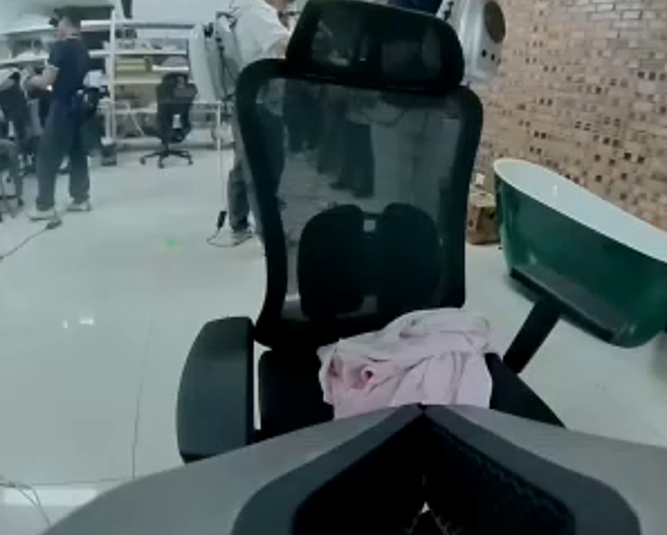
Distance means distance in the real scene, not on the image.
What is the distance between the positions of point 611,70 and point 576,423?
210.2cm

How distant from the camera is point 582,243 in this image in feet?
4.249

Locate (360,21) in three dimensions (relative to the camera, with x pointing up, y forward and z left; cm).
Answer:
(48.0, 56.9, -3.0)

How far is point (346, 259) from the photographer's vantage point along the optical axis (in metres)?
0.704

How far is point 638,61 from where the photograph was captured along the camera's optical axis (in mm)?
1260

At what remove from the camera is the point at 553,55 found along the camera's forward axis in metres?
1.831

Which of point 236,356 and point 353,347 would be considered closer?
point 236,356

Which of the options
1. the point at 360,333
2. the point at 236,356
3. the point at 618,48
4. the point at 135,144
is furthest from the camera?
the point at 135,144

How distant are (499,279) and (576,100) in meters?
1.400

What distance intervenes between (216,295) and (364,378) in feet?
4.441

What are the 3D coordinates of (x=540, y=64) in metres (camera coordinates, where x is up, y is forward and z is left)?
(1.552, 1.955, -1.499)

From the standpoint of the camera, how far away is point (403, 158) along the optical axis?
679mm

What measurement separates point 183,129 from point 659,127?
4.674m

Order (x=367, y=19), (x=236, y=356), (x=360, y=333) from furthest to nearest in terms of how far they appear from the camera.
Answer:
(x=360, y=333)
(x=367, y=19)
(x=236, y=356)

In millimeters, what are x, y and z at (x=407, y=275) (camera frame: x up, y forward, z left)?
(-19, 739, -162)

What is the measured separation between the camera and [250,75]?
23.19 inches

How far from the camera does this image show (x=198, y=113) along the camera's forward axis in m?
4.840

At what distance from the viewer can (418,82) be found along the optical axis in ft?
2.066

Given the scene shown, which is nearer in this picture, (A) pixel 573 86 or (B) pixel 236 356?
(B) pixel 236 356

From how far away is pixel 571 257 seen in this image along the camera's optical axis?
136.9 centimetres

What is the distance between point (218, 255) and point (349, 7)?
1.786 metres

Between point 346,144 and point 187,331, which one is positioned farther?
point 187,331

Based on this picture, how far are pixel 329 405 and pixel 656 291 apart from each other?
5.167 feet
